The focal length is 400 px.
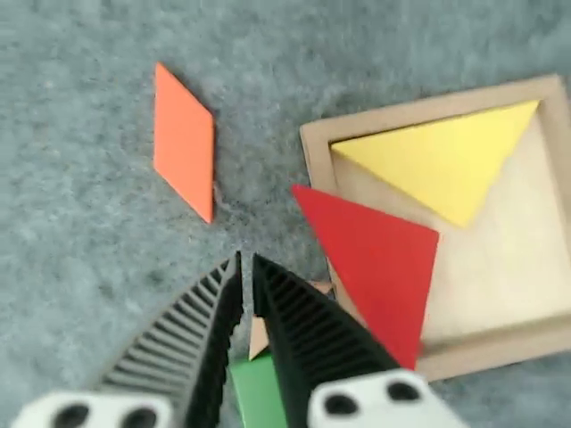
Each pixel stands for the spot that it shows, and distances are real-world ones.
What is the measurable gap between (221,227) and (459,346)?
0.107 meters

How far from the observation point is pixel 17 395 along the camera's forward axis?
0.174 metres

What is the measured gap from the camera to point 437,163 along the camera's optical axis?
0.160 m

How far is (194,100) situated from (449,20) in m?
0.112

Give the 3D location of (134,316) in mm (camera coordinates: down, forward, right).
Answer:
(46, 174, -62)

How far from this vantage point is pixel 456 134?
0.159m

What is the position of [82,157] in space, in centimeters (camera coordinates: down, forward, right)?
(-2.3, 17.1, -8.3)

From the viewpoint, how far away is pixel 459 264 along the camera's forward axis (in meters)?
0.158

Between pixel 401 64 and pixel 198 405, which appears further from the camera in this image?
pixel 401 64

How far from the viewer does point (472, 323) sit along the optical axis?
0.525ft

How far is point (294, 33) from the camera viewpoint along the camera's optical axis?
17.6cm

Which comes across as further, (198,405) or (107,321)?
(107,321)

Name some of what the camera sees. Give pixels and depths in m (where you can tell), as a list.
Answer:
- square wooden tray [313,147]: 0.162 m
- yellow triangle [445,160]: 0.160 m
- orange parallelogram [186,141]: 0.165 m
- red triangle [379,267]
- green square [259,398]: 0.160 m

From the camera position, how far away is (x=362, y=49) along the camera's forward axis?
176mm

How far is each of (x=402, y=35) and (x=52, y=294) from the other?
0.187 m

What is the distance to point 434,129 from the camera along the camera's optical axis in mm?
159

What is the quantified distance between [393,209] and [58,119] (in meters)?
0.144

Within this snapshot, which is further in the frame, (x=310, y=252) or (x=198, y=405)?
(x=310, y=252)
